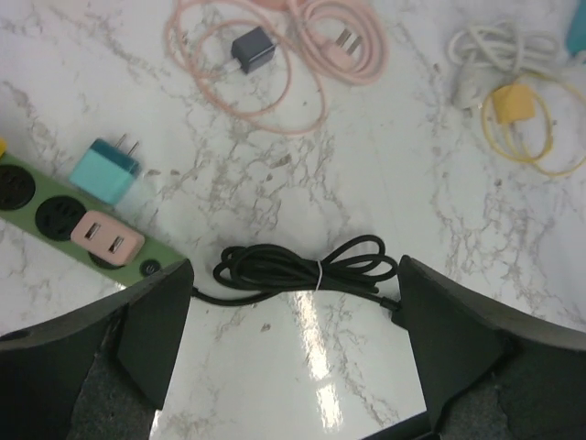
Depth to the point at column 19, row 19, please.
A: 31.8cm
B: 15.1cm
A
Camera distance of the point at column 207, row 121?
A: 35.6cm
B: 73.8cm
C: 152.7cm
A
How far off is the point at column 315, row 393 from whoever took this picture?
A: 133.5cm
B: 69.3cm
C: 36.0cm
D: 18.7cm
C
